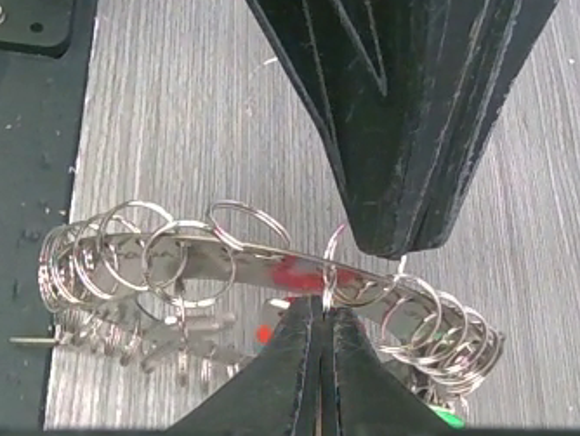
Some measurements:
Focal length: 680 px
Input: Is the surface at (527, 369) less than 70 centimeters from the camera?
1) No
2) Yes
Output: 2
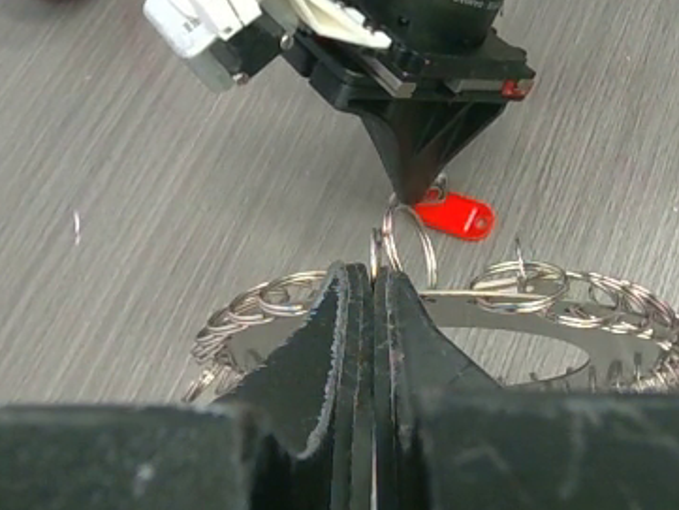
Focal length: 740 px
Input: Is the surface at (535, 59) less than 28 centimeters from the camera?
1) Yes
2) No
Output: 2
